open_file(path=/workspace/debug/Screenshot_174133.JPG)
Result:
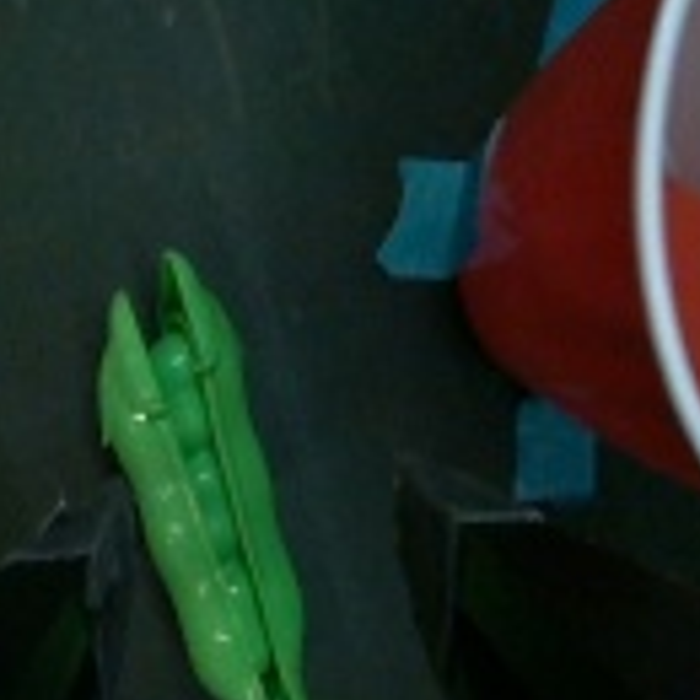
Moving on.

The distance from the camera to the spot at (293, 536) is 9.0 inches.
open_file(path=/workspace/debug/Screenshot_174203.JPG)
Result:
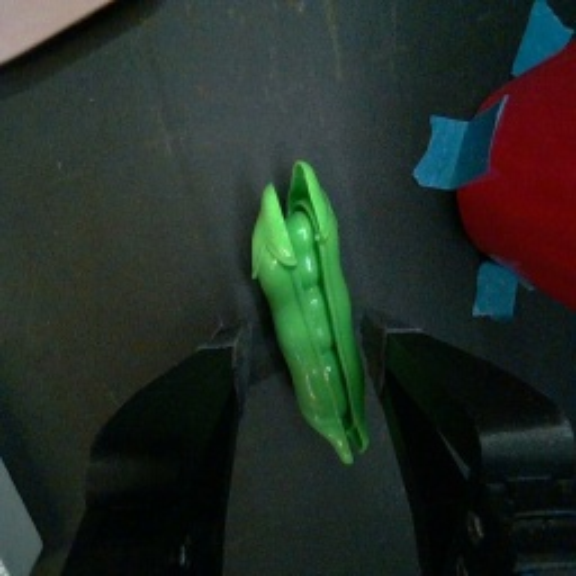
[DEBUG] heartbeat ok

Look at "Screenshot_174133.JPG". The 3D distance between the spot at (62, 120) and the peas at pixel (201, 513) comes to 3.4 inches.
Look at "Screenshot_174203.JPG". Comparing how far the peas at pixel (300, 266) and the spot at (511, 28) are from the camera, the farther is the spot at (511, 28).
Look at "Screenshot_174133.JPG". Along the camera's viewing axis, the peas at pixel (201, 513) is 7.8 inches out.
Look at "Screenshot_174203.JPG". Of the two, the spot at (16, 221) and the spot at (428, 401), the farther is the spot at (16, 221).
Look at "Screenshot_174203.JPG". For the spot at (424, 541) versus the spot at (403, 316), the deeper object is the spot at (403, 316).
